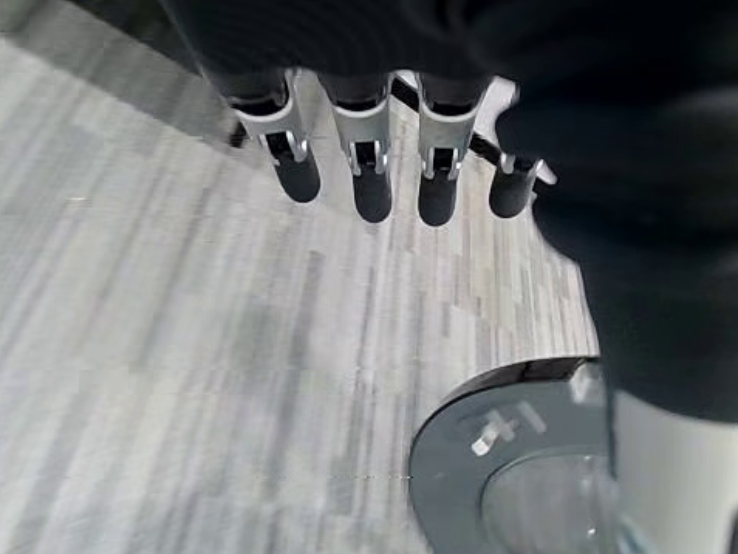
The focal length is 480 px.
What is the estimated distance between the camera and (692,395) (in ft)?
0.23

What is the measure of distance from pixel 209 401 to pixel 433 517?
30.0 centimetres

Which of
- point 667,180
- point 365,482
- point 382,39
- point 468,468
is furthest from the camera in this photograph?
point 365,482

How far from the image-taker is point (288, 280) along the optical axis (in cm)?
77.1

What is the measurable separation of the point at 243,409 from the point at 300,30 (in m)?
0.60

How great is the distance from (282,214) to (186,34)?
74.7cm

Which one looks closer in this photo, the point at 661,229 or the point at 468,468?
the point at 661,229

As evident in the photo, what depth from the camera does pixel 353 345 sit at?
784mm

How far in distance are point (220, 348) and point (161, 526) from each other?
8.45 inches

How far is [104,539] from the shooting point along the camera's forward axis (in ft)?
1.58

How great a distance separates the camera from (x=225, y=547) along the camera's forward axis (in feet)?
1.75

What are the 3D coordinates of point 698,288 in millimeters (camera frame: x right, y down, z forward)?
(43, 2, 61)

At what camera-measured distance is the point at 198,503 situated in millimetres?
539

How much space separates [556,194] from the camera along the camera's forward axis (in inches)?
2.83

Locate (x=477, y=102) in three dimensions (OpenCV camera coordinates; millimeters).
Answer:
(29, -46, 128)

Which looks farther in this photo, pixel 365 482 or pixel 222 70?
pixel 365 482

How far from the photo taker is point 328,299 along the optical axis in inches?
31.43

